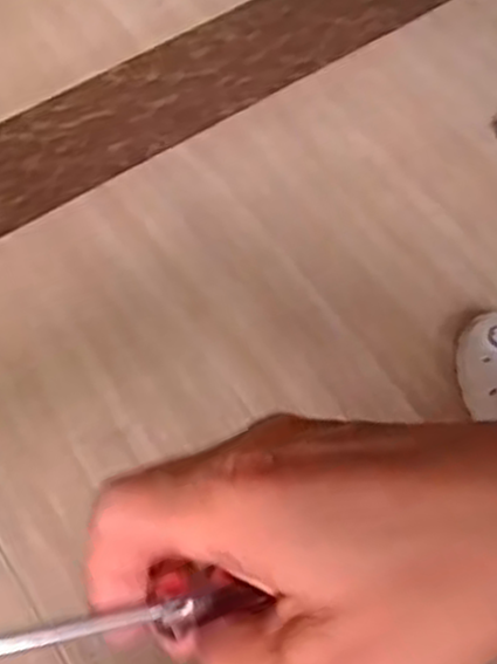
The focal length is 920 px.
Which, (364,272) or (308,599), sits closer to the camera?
(308,599)

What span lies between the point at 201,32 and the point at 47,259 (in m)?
0.348

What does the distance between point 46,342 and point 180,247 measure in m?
0.168

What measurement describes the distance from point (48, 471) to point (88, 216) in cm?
28.5

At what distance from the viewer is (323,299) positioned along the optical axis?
3.083 ft

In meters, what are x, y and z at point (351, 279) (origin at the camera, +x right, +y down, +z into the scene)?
(0.107, -0.054, 0.950)

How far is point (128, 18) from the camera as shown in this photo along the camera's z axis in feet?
3.823

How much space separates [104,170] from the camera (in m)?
1.066

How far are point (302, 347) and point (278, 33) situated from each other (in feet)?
1.443

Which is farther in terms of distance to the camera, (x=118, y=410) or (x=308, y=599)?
(x=118, y=410)

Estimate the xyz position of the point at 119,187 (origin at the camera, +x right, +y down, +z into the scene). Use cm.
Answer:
(-13.8, -15.5, 101.1)

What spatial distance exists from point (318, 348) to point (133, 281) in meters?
0.206

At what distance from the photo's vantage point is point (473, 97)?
3.521 feet

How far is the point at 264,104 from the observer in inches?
42.26

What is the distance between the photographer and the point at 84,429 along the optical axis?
35.00 inches

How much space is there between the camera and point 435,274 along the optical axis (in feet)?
3.125

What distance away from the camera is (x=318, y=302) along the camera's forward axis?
93.9 centimetres

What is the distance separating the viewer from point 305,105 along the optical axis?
1.077 meters

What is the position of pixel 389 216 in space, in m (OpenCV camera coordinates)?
(0.155, -0.126, 1.004)

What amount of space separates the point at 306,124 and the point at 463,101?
18.7 centimetres
